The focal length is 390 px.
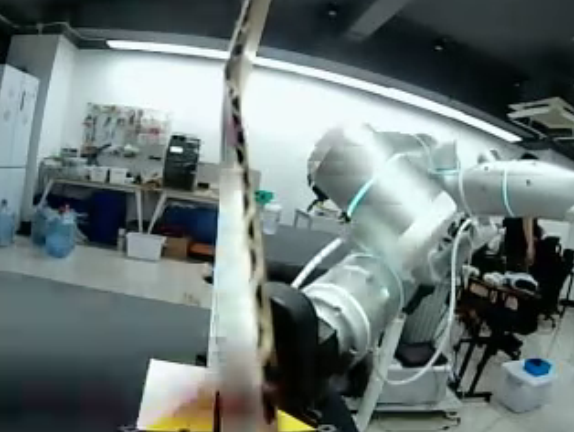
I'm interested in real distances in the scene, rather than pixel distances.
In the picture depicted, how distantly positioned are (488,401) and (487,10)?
147.56 inches

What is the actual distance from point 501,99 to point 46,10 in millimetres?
6640

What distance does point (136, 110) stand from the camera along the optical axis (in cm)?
473.8

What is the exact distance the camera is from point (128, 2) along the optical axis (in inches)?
166.04

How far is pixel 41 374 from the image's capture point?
0.356 m

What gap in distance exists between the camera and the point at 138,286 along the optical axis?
9.932 feet

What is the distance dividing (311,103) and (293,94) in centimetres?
27.3

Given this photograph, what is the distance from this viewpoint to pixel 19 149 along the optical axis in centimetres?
358.8

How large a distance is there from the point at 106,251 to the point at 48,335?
12.689 feet

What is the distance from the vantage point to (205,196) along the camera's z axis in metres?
4.408

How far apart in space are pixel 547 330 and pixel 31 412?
216.69 inches

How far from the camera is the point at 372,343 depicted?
381 millimetres

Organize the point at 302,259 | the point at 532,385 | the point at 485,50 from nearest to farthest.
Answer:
the point at 302,259 < the point at 532,385 < the point at 485,50

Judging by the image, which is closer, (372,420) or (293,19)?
(372,420)

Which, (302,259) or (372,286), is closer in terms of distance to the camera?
(372,286)

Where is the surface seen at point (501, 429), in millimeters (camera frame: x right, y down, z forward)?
(1299, 1164, 1733)

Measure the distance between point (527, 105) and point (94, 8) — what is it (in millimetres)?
5799

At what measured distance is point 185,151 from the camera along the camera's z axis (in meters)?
4.462

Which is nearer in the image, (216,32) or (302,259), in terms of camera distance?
(302,259)

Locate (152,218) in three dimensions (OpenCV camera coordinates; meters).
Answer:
(-1.522, 0.016, 4.212)

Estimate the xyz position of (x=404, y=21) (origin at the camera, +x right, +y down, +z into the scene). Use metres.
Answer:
(1.532, -2.431, 4.241)

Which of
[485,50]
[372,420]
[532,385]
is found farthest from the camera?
[485,50]

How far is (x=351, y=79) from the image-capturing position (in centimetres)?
506.2
